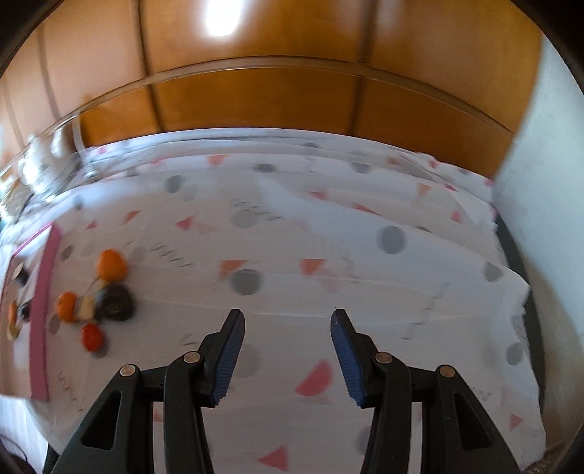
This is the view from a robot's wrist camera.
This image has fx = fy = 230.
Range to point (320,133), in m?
0.362
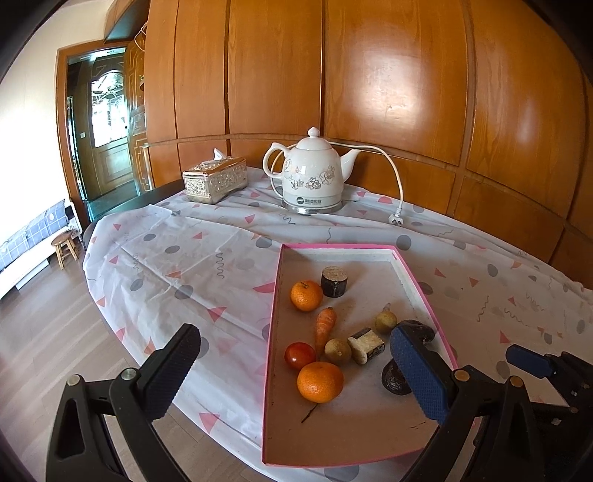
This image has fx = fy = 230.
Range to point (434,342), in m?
0.215
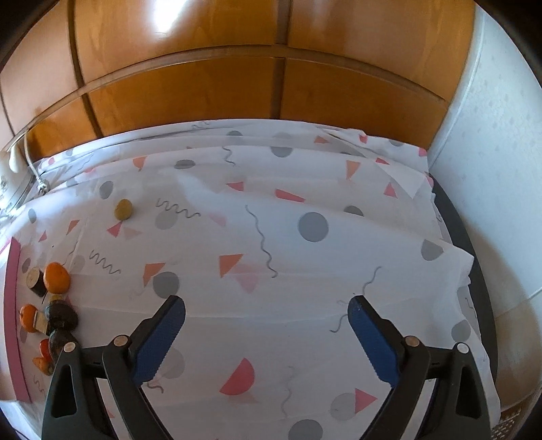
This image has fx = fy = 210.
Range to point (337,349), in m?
0.167
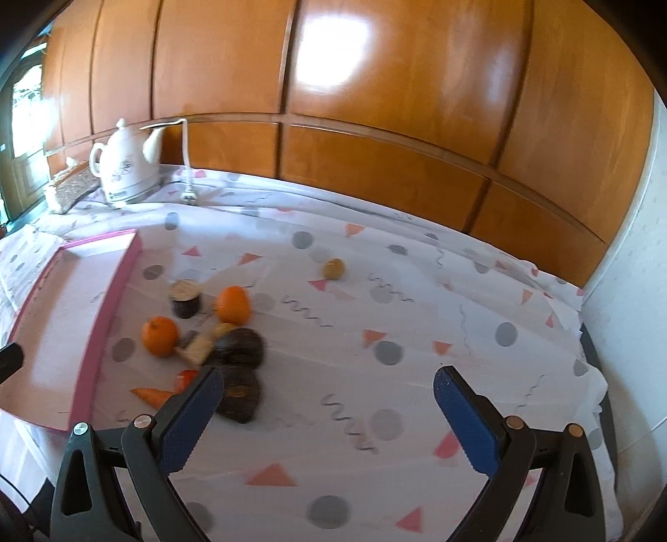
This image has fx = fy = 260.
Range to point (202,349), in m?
0.201
